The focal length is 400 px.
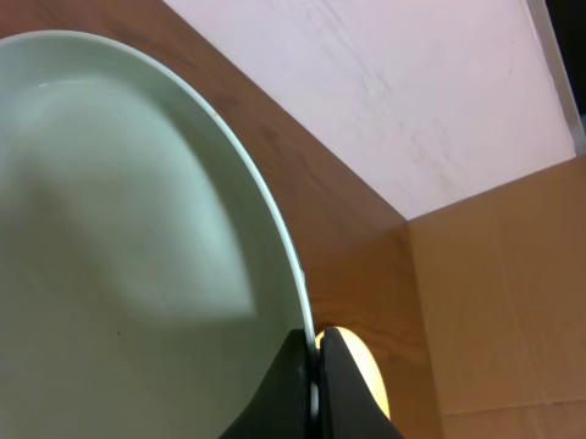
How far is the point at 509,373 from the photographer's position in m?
0.627

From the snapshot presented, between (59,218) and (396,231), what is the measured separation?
0.757m

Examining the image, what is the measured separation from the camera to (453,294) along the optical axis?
0.734 meters

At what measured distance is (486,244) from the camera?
0.731 metres

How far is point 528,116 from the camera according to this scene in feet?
2.086

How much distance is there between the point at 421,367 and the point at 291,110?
49.8 cm

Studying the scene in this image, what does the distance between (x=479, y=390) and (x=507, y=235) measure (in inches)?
10.94

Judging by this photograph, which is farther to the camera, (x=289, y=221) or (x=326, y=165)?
(x=326, y=165)

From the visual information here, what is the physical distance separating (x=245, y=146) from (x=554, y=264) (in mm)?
544

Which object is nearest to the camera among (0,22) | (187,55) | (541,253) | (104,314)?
(104,314)

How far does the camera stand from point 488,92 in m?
0.600

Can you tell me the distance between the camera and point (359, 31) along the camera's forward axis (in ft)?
1.706

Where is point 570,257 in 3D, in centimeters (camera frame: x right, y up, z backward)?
(46.0, -6.4, -63.2)

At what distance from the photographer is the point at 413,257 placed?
0.826m

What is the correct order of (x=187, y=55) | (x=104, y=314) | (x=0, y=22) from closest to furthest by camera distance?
(x=104, y=314) < (x=0, y=22) < (x=187, y=55)

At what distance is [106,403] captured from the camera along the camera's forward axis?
132mm

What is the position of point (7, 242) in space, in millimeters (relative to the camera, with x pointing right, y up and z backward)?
(-97, -8, -138)

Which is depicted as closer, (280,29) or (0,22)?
(0,22)

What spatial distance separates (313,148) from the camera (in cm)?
67.1

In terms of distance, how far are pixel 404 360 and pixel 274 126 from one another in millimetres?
438

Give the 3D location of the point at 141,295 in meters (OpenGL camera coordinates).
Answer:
(-0.047, -0.024, -0.125)

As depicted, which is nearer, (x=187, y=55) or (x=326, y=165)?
(x=187, y=55)

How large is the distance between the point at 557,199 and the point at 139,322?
762mm
